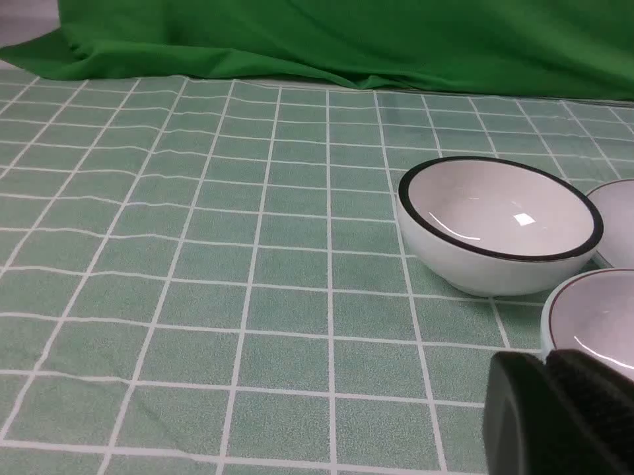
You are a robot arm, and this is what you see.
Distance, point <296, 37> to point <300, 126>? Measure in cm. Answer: 12.7
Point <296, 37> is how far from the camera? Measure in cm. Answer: 60.7
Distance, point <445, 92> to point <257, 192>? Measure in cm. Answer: 28.1
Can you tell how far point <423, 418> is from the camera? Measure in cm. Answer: 28.1
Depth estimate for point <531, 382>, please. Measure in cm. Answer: 10.1
